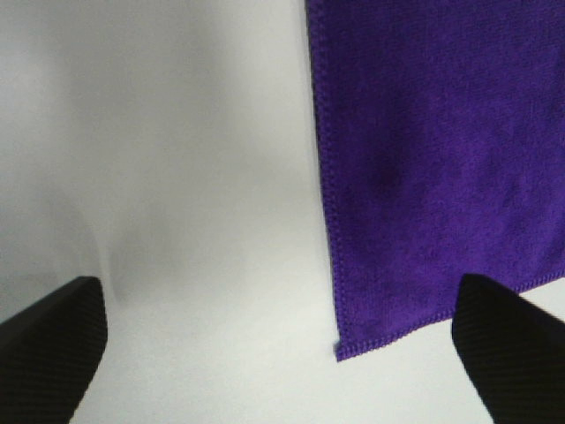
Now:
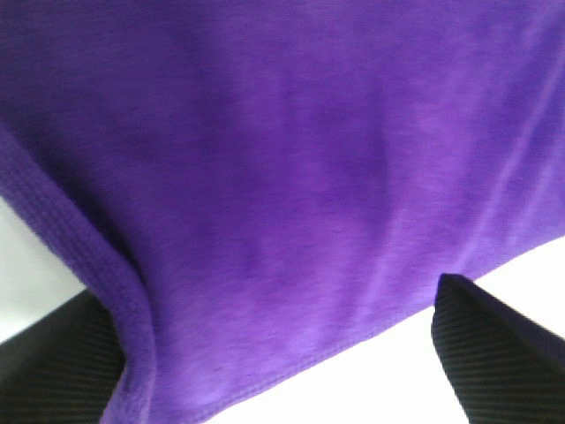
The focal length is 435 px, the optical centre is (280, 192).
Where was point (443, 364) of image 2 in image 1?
on the gripper
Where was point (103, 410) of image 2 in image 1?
on the gripper
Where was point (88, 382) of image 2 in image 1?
on the gripper
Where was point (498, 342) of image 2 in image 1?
on the gripper
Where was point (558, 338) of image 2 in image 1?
on the gripper
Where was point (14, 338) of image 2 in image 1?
on the gripper
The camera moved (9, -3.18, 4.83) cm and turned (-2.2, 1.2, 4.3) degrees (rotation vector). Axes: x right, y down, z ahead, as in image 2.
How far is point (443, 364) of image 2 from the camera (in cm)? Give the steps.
Same point in image 1: it moves with the camera, so can't triangulate
Depth by eye ≈ 11.6 cm
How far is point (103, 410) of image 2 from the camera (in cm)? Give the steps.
Same point in image 1: it moves with the camera, so can't triangulate
Depth by eye ≈ 10.9 cm
